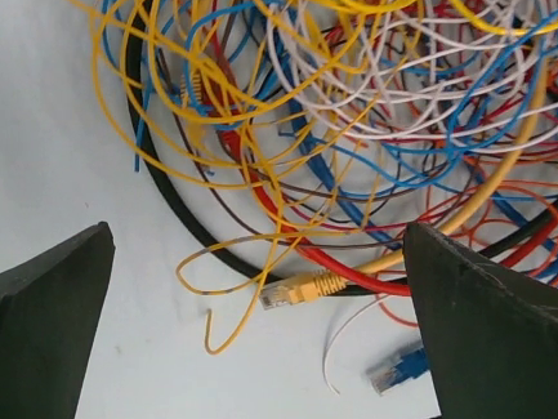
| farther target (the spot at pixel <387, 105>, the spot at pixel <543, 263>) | the spot at pixel <543, 263> |
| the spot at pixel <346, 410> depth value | 0.304 m |
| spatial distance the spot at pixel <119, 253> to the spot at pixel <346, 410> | 0.162 m |
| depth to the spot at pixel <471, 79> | 0.231 m |
